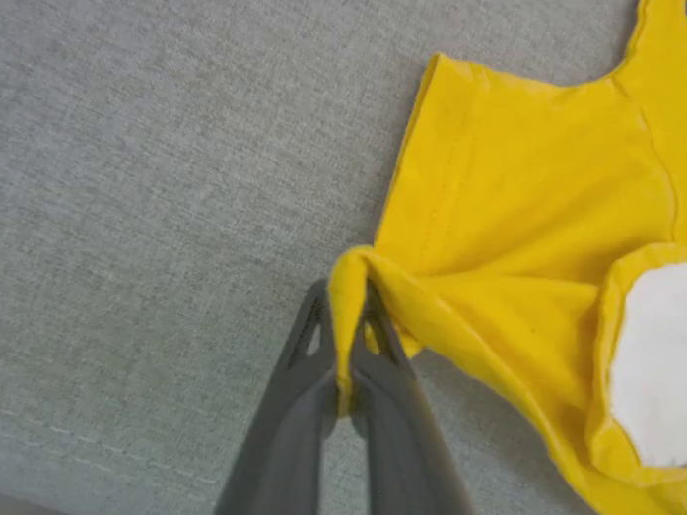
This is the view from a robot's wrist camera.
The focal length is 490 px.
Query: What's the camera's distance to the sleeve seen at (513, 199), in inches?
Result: 6.3 inches
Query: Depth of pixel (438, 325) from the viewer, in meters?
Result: 0.120 meters
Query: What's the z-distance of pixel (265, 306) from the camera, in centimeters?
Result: 13.8 centimeters
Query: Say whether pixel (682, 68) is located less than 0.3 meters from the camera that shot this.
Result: yes
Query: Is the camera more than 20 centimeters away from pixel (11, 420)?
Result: no
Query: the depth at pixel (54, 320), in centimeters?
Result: 12.0 centimeters
